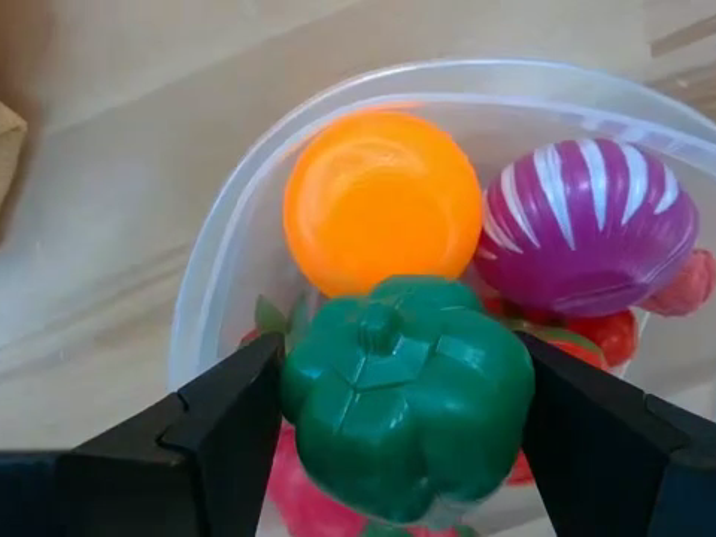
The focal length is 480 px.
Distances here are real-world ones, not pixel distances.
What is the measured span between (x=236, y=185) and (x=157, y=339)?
0.06m

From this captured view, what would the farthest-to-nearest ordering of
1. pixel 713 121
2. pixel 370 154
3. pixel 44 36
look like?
pixel 713 121, pixel 44 36, pixel 370 154

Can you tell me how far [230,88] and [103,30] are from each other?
0.118ft

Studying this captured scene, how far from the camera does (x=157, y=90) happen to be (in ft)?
0.45

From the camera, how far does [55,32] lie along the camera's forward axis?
5.13 inches

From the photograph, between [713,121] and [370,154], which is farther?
[713,121]

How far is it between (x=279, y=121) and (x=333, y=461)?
0.10 metres

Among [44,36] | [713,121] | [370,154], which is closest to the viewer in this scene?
[370,154]

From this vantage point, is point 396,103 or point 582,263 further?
point 396,103

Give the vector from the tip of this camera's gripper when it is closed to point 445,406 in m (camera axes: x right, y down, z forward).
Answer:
(0.003, 0.002, -0.033)

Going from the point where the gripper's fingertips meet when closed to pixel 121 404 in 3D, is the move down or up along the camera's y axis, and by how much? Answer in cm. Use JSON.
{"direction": "down", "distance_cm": 3.0}

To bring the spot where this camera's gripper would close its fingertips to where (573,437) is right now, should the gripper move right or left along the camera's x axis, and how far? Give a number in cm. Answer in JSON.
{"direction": "right", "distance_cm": 2.4}

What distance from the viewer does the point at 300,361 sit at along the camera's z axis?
8.8 cm

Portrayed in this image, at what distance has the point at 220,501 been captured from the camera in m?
0.07

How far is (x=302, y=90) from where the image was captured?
0.461ft

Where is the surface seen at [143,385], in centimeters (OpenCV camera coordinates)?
(-7.7, 4.2, 17.3)

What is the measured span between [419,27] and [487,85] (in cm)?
2.6

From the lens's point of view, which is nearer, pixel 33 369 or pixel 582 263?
pixel 582 263

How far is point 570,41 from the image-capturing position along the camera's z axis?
5.52 inches

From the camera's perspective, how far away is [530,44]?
5.50 inches

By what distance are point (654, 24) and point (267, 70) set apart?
11.3cm

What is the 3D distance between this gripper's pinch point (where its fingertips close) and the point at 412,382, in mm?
30

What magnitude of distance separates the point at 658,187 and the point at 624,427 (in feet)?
0.22

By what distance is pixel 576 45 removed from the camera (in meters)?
0.14

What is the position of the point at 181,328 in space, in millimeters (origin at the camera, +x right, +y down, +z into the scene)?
(-60, 20, 163)

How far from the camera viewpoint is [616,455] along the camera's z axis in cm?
6.7

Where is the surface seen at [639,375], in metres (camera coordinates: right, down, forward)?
(0.109, 0.041, 0.185)
